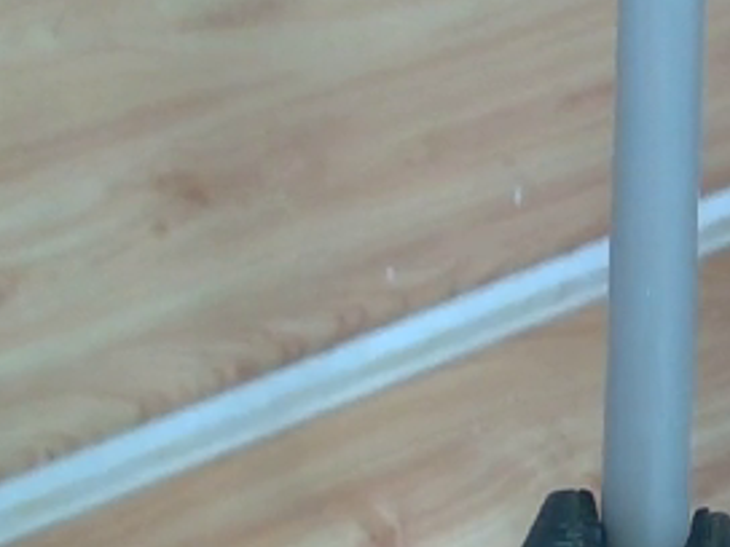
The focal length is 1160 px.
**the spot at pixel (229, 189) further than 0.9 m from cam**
nope

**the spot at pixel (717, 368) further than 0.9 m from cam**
nope

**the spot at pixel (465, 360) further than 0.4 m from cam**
yep

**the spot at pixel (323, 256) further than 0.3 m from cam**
yep

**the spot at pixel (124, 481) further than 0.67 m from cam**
nope

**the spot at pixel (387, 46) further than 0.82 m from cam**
nope

